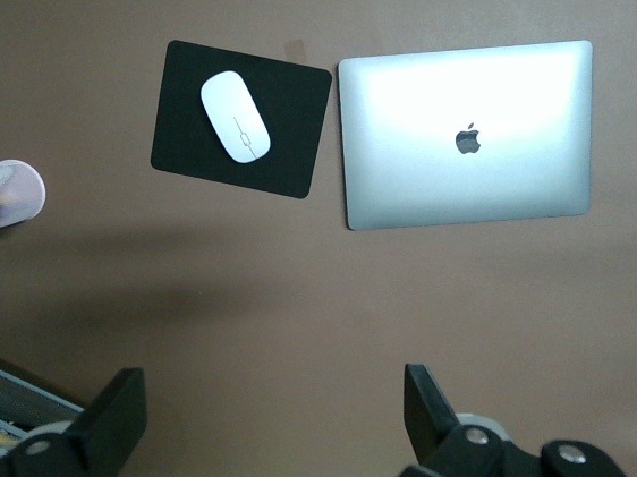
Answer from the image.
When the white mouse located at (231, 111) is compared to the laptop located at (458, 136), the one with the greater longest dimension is the laptop.
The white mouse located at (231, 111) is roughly 6 cm across.
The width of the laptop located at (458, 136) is 21 cm.
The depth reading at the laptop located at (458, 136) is 54 cm.
